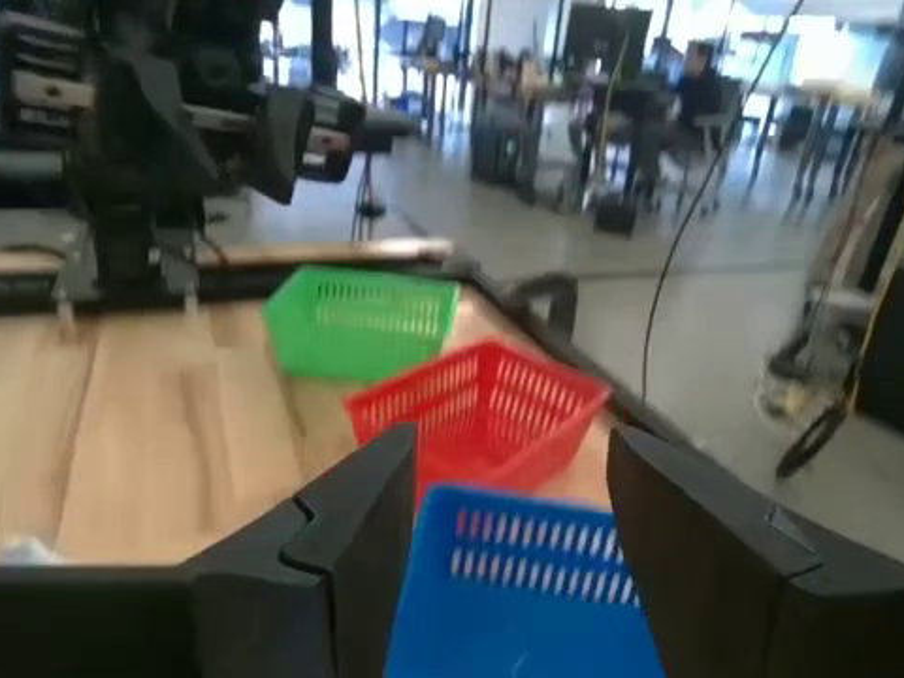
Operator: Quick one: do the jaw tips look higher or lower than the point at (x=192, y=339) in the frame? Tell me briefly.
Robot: In the frame, the jaw tips appear lower than the point at (x=192, y=339).
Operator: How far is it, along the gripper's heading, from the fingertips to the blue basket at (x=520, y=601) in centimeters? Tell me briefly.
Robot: Around 15.3 cm forward.
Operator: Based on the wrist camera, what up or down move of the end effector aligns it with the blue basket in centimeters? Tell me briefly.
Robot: Estimate: 18.3 cm down.
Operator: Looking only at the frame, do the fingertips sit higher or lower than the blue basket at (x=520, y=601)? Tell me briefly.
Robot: In the frame, the fingertips appear higher than the blue basket at (x=520, y=601).
